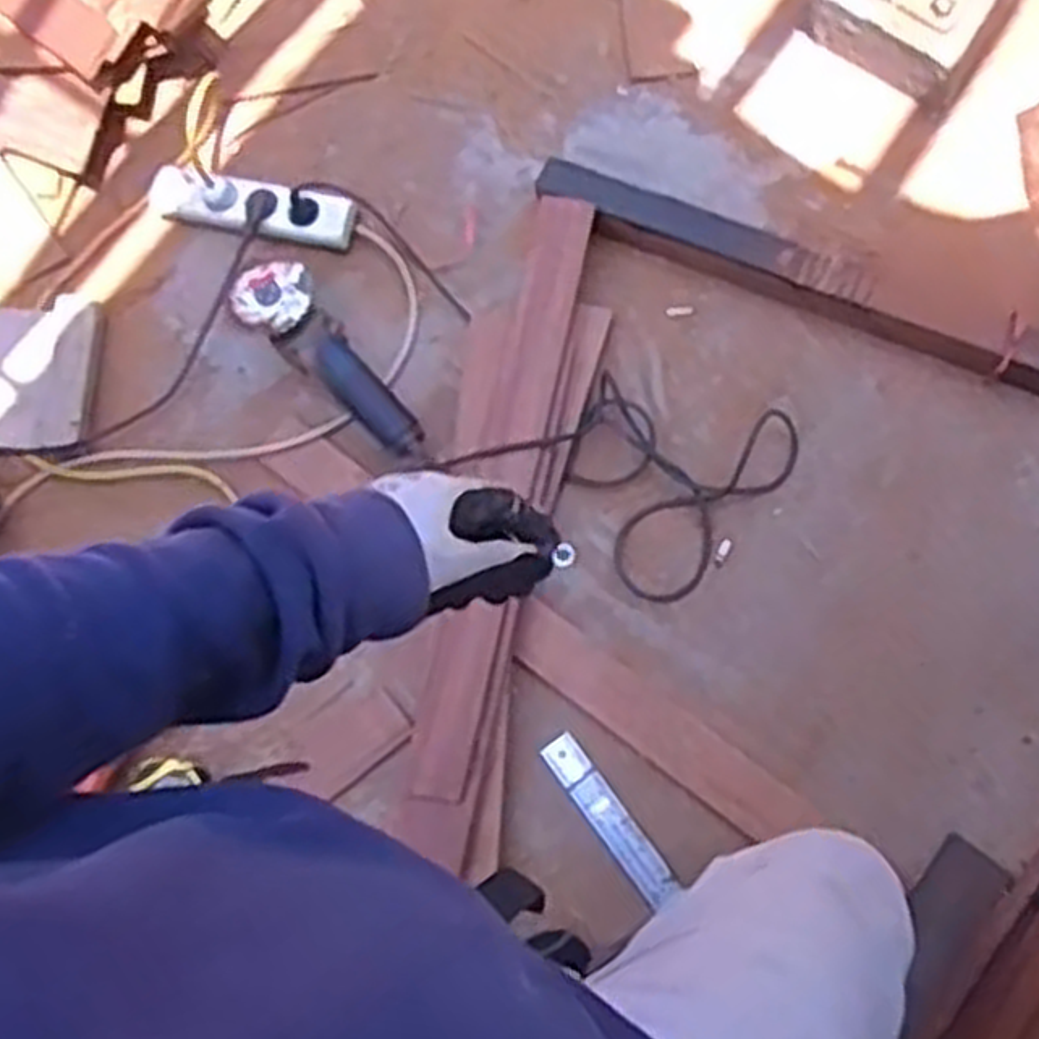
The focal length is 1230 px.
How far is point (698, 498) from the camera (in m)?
1.349
